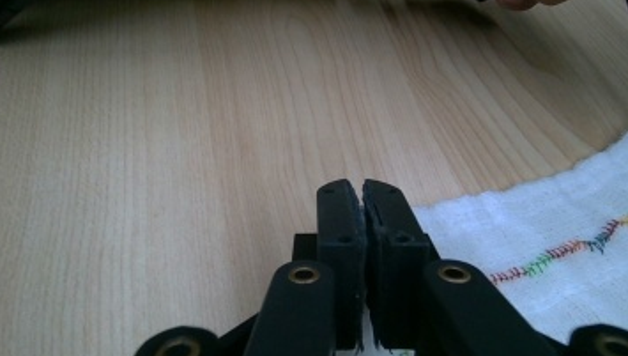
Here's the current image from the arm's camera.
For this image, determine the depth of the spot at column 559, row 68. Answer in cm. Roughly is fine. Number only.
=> 20
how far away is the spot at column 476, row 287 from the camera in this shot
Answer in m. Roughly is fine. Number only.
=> 0.06
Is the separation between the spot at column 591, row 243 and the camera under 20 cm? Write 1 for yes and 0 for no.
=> 1
